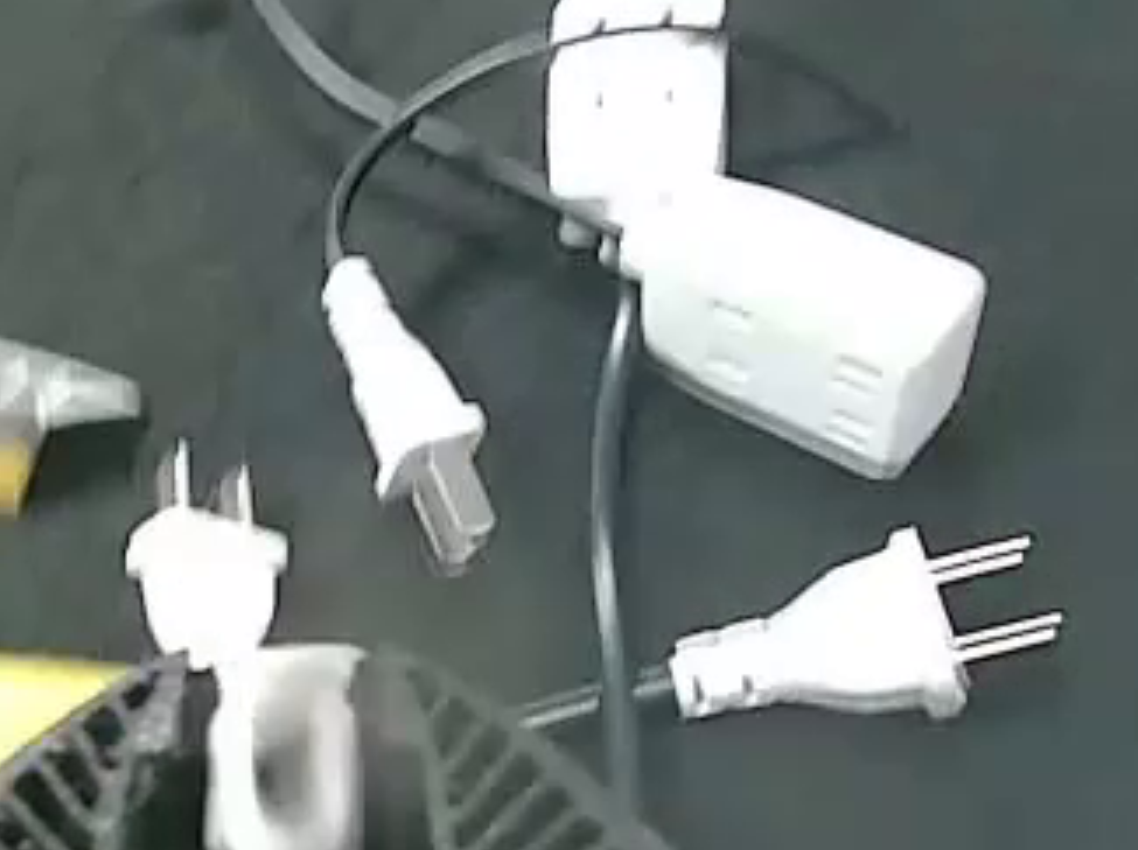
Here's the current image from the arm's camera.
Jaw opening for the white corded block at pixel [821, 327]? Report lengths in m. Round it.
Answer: 0.03 m
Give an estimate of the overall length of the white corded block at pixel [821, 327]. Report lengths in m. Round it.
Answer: 0.06 m
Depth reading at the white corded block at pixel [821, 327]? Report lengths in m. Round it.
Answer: 0.24 m
